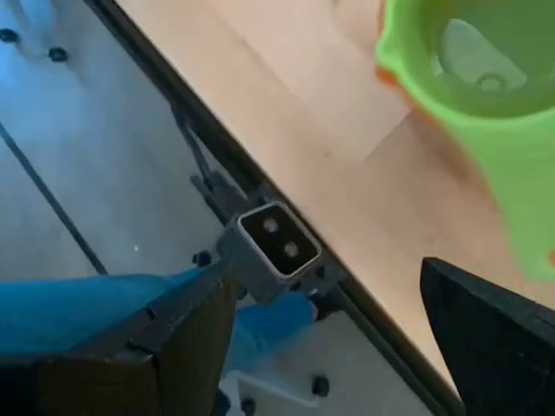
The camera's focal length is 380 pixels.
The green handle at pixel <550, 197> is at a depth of 12.4 centimeters.
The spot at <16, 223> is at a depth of 218.2 centimeters.
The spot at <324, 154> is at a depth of 22.1 centimeters.
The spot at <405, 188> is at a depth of 20.0 centimeters.
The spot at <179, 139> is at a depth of 26.8 centimeters.
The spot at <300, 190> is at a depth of 23.5 centimeters.
